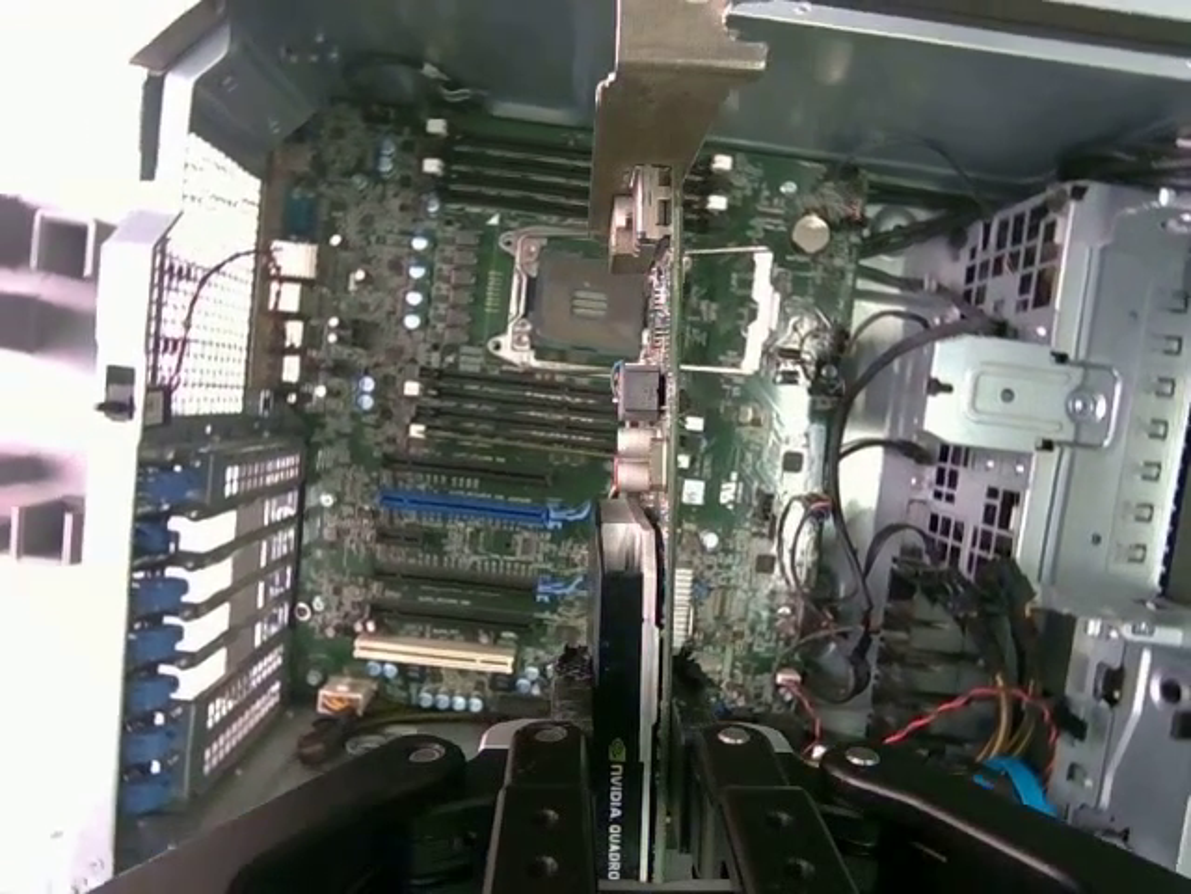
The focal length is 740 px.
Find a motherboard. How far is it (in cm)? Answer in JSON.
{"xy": [469, 358], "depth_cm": 39.5}
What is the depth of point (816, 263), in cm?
39.5
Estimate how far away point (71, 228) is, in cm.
36.5
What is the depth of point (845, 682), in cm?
40.5
